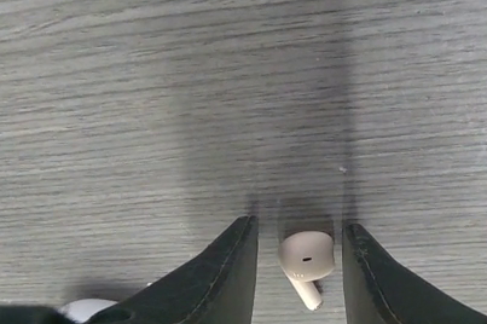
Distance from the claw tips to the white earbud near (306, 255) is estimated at 0.9 cm.
